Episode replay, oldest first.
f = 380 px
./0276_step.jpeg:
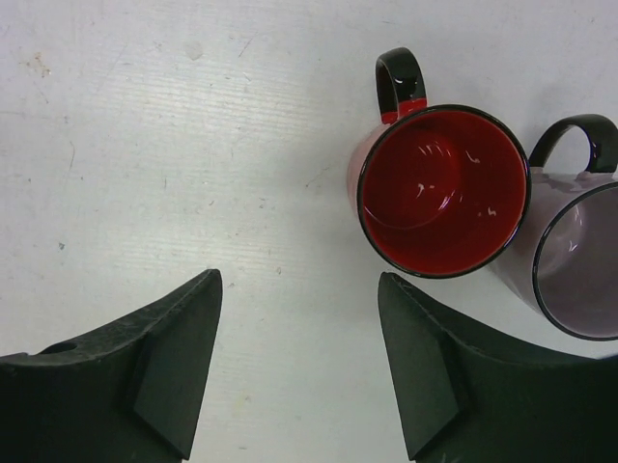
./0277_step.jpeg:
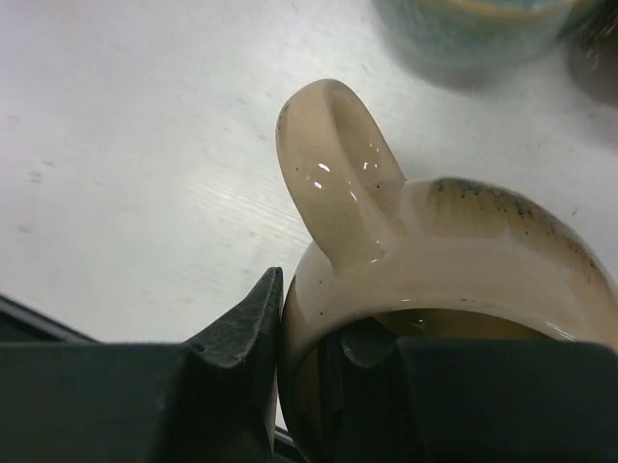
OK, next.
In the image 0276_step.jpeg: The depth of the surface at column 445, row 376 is 3.1 in.
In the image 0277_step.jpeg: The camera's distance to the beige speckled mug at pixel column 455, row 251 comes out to 3.3 in.
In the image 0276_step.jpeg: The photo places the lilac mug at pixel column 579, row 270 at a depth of 10.3 in.
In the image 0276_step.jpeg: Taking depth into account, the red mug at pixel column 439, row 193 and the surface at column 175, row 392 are 8.8 in apart.
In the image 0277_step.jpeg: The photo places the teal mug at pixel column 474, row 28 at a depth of 5.2 in.
